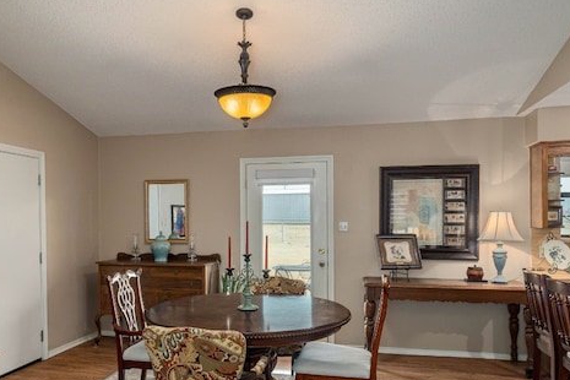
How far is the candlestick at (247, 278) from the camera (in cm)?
318.9
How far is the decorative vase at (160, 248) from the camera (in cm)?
524.6
